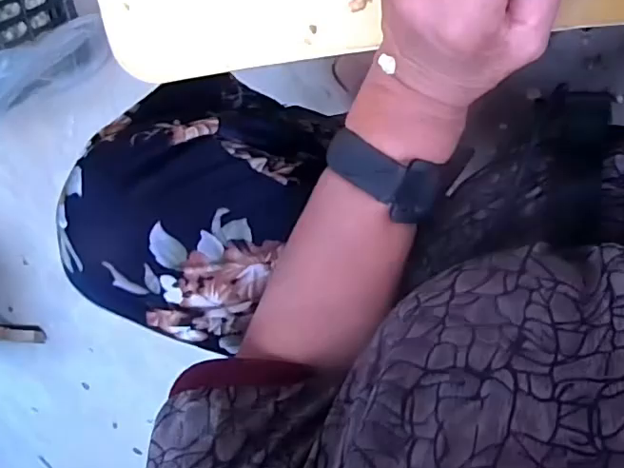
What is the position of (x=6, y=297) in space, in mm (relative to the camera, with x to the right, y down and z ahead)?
(-642, 149, 1086)

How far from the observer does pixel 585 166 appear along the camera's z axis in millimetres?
315

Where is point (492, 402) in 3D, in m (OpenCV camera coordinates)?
(0.063, 0.064, 0.205)

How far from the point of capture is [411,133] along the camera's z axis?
28.6cm

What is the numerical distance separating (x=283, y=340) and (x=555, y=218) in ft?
0.536

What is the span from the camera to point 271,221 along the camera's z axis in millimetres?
351

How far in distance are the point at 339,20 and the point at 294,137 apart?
0.107 m

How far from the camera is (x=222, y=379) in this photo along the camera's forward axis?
28.7cm

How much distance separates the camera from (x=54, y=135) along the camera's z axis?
828mm

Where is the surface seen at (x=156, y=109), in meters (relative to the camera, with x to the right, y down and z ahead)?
(-0.115, -0.083, 0.405)

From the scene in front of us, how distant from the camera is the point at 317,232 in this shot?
0.315 m

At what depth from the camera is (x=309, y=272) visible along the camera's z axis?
31.0 cm

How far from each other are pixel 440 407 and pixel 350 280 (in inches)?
3.92

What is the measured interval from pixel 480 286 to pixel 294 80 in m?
0.475

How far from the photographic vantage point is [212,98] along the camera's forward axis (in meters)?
0.446

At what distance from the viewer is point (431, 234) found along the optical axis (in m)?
0.350
